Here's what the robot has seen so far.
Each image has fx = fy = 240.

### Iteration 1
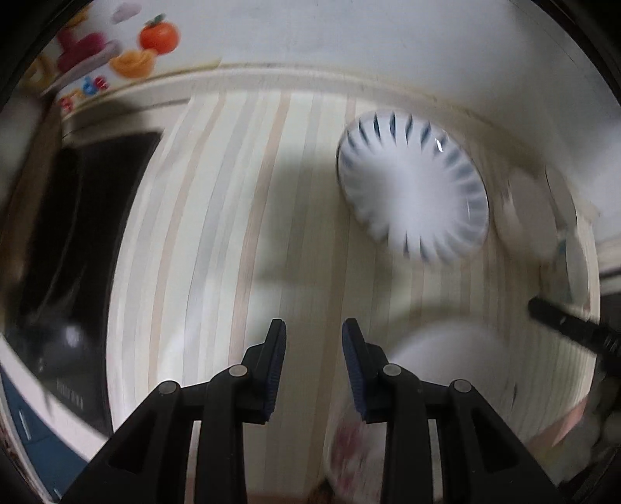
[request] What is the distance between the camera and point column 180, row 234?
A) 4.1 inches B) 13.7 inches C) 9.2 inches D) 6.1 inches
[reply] C
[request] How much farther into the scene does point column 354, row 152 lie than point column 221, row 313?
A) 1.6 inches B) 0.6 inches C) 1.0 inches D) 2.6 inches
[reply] A
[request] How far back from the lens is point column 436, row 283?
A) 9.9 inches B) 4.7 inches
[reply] A

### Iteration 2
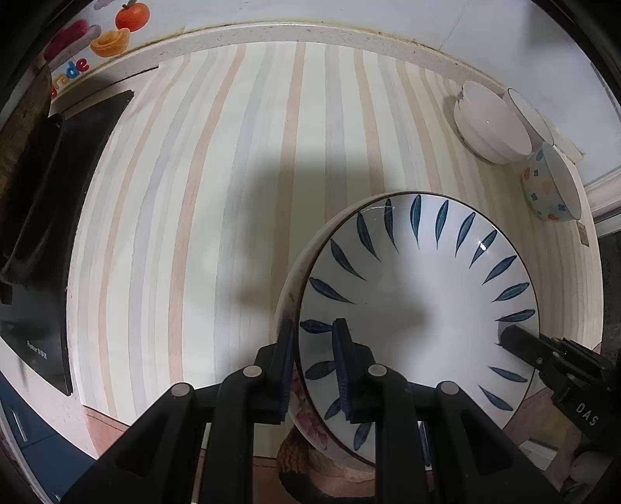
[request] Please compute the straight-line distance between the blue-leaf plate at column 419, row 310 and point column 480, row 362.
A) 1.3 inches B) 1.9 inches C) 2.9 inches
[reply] C
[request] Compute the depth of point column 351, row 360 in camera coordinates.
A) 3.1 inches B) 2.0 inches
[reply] A
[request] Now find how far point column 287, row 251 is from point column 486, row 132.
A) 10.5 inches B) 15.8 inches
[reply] A
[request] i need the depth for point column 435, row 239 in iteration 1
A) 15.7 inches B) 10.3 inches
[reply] B
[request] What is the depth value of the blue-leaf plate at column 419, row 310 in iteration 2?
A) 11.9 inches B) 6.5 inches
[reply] B
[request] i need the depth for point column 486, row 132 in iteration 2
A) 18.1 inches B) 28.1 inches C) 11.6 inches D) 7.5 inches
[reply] D
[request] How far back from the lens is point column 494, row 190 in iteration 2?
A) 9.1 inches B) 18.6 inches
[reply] A
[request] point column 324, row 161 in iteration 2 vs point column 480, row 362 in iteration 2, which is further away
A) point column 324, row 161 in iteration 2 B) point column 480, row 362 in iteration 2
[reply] A
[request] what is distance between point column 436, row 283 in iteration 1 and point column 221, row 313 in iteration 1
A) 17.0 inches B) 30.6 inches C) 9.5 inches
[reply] C
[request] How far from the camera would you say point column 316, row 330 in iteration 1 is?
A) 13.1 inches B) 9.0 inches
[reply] B
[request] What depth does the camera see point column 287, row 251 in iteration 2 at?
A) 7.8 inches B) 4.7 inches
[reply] A
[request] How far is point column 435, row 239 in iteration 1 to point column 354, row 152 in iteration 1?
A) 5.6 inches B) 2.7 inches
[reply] A
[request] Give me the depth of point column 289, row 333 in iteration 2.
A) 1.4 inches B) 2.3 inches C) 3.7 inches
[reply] C
